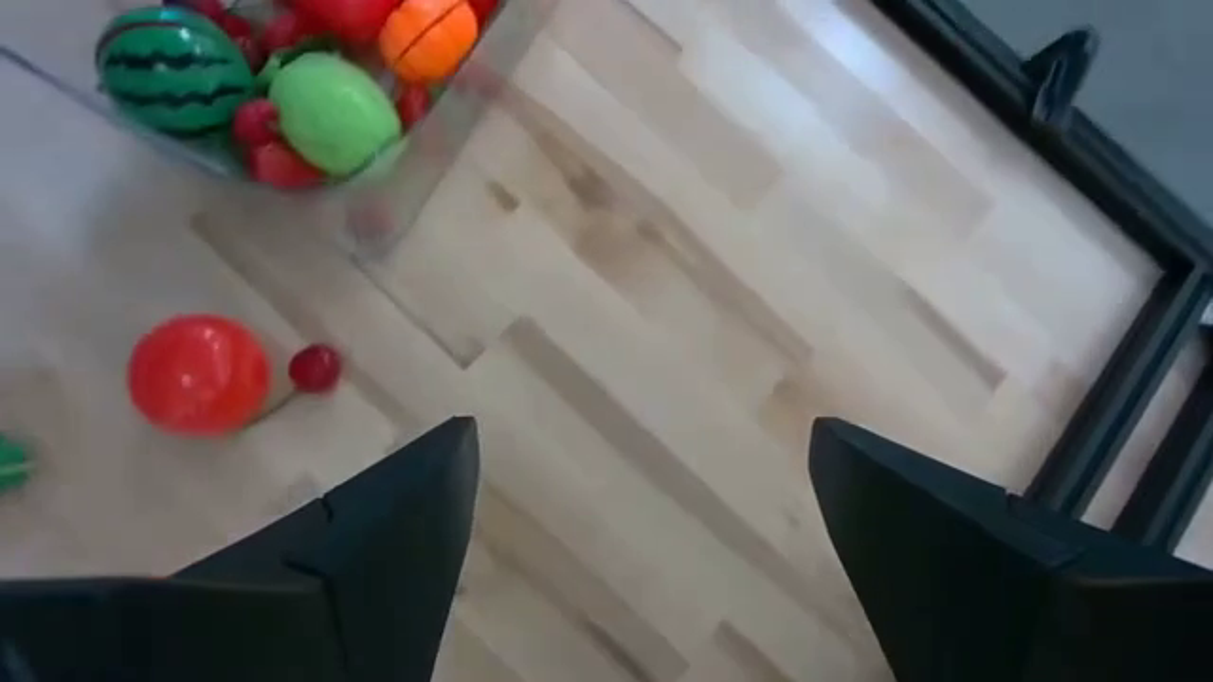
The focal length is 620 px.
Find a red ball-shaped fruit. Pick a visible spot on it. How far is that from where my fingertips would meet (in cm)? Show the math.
Where the fingertips would meet: pixel (664, 444), depth ≈ 10.9 cm
Red ball-shaped fruit: pixel (199, 366), depth ≈ 26.0 cm
Forward = object depth − fingertip depth = 26.0 − 10.9 = 15.1 cm
Right of the fingertips ≈ -18.2 cm
Down from the fingertips ≈ -0.7 cm
Straight-line distance = √(forward² + right² + down²) = √(15.1² + (-18.2)² + (-0.7)²) = 23.7 cm
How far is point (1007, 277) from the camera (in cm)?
38.4
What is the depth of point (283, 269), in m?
0.32
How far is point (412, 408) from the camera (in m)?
0.31
